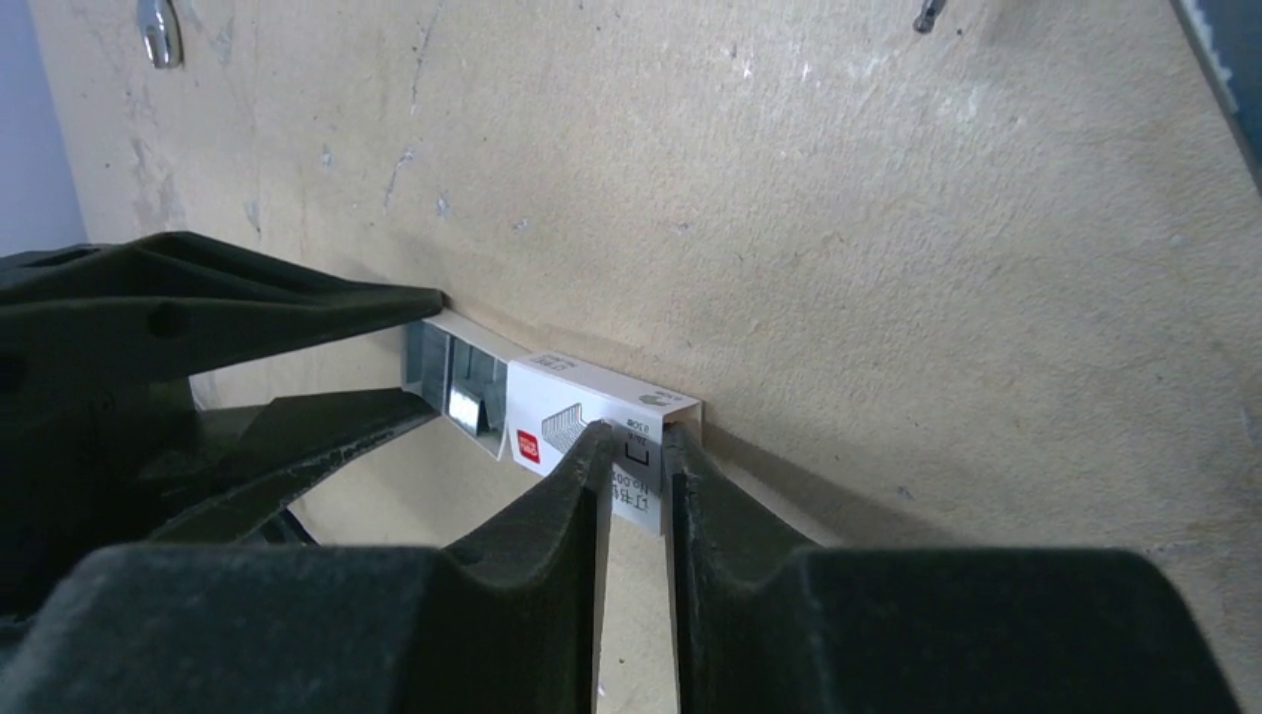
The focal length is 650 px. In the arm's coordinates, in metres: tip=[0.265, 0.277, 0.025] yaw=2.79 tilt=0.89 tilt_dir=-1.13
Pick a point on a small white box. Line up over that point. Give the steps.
Small white box: at (567, 393)
Where the gripper would land: (635, 433)
Gap right in the image ≈ -0.021 m
Gap up in the image ≈ 0.005 m
Image right, in the arm's axes = (cos(yaw), sin(yaw)) = (cos(2.79), sin(2.79)) = (-0.939, 0.344)
Image up, in the arm's axes = (-sin(yaw), cos(yaw)) = (-0.344, -0.939)
Move = gap right × image right + gap up × image up = -0.021 × (-0.939, 0.344) + 0.005 × (-0.344, -0.939) = (0.018, -0.012) m
Goal = tip + move = (0.265, 0.277) + (0.018, -0.012) = (0.283, 0.265) m
Distance to move = √(0.018² + (-0.012)²) = 0.022 m
Lined up before moving (within 0.02 m)? 0.022 ≥ 0.02, so no
